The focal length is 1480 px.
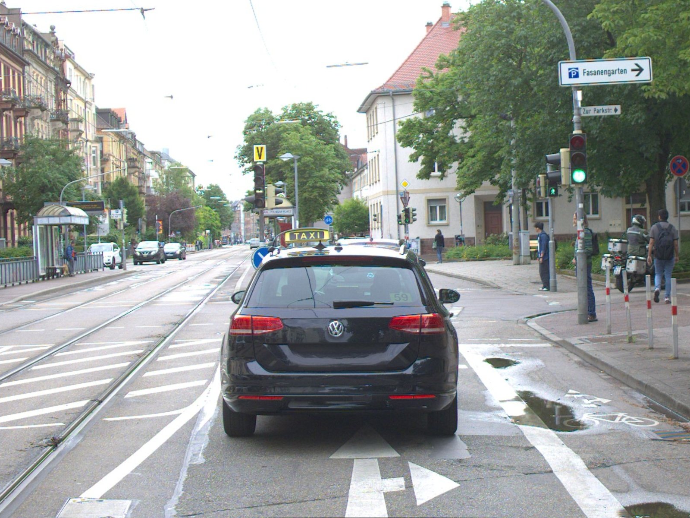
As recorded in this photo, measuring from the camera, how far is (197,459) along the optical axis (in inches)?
415

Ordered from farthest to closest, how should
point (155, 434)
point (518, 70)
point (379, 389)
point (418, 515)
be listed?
point (518, 70)
point (155, 434)
point (379, 389)
point (418, 515)

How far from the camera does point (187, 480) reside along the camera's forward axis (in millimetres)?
9710

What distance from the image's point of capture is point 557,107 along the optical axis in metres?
43.7

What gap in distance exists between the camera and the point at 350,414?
1018cm

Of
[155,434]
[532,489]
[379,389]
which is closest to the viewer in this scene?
[532,489]

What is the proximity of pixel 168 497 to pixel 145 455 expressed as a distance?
5.21ft

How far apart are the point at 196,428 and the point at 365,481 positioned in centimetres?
288

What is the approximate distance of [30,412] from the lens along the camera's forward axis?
1330 centimetres

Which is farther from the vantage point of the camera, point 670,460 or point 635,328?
point 635,328

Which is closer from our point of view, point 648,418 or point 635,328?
point 648,418

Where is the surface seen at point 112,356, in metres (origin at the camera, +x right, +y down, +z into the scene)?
(-3.09, 1.28, 19.68)

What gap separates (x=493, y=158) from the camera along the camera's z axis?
71517 millimetres

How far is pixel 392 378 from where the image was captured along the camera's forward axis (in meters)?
10.1

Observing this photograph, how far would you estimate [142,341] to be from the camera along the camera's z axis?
22.0 meters

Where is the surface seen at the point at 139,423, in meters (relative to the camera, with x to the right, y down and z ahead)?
(-1.71, 1.36, 12.37)

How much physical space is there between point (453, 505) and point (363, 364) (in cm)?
168

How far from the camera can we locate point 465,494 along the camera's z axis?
9.02m

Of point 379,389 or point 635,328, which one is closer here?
point 379,389

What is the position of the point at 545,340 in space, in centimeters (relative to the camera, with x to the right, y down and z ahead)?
(299, 121, 2204)

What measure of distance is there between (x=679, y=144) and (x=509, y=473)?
36.2 meters

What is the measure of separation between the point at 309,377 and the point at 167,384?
582 cm

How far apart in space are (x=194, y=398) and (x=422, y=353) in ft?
15.1
